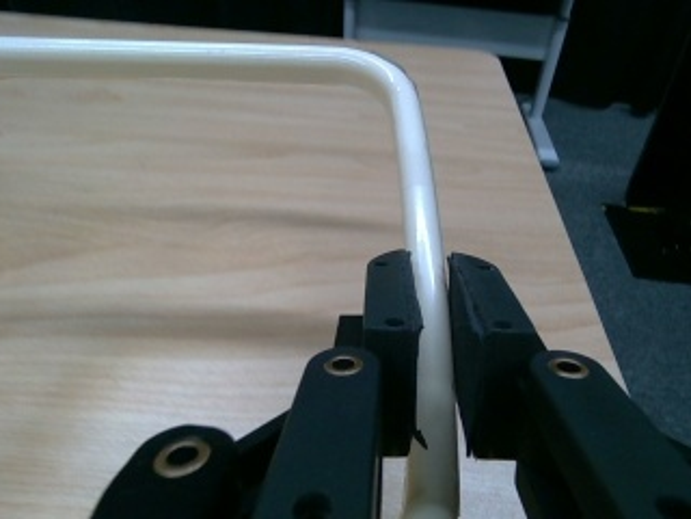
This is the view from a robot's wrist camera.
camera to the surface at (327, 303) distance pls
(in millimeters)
200
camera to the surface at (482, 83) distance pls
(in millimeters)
392
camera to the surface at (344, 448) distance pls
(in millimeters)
52
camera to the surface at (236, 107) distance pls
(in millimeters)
345
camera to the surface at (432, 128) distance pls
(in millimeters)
326
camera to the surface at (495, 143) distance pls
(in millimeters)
311
